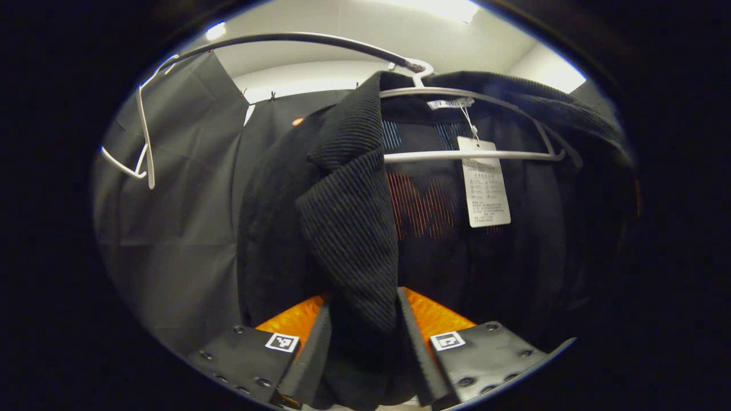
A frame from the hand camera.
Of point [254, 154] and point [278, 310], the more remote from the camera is point [254, 154].
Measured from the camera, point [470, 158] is 5 inches away.
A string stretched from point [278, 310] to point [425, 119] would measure 10 inches.
